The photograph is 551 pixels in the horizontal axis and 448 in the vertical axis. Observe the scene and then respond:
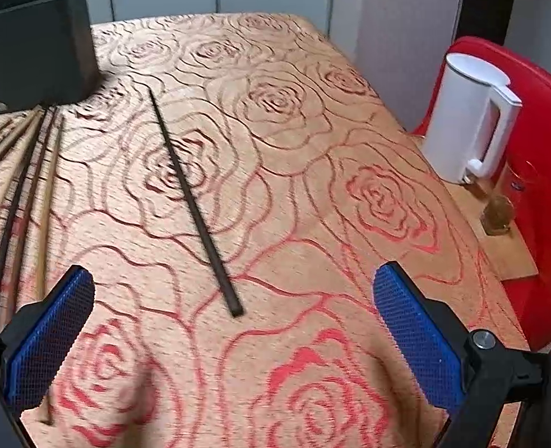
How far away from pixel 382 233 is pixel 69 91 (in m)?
0.307

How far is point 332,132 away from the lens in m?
0.277

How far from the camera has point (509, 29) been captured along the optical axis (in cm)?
152.4

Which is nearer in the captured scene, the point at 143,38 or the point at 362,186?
the point at 362,186

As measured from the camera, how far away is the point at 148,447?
0.117 metres

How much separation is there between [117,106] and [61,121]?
0.057 metres

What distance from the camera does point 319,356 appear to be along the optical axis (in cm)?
15.4

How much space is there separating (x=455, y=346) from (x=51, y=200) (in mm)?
239

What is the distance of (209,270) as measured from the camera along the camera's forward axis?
0.595 ft

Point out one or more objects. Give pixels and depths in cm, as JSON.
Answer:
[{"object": "holder", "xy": [11, 62], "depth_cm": 23.4}, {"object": "lone black chopstick", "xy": [191, 196], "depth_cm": 21.4}, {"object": "white kettle", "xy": [468, 123], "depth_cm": 53.3}]

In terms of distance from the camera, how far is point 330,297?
176mm

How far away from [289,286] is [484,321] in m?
0.116

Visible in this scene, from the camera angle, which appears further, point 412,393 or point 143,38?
point 143,38

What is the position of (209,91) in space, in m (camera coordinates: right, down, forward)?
(-0.063, -0.128, 0.312)

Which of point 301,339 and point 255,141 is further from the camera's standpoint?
point 255,141

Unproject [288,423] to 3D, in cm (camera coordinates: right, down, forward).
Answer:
(0.8, 8.6, 13.2)

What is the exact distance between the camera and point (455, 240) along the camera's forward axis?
206 millimetres

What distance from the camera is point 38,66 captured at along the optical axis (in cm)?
24.7
